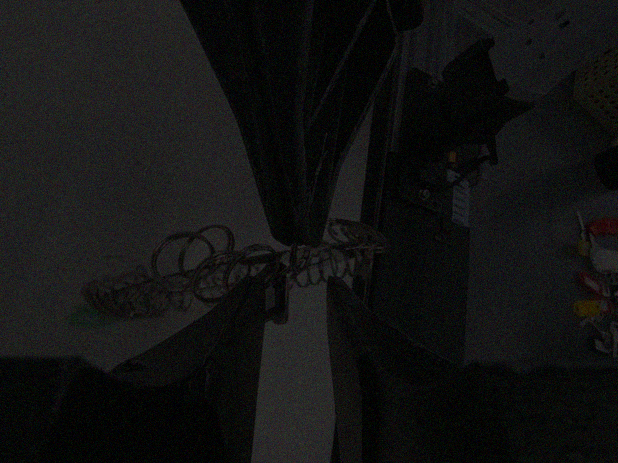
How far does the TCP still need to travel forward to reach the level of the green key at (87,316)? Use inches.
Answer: 3.1
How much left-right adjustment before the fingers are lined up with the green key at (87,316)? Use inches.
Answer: 6.6 left
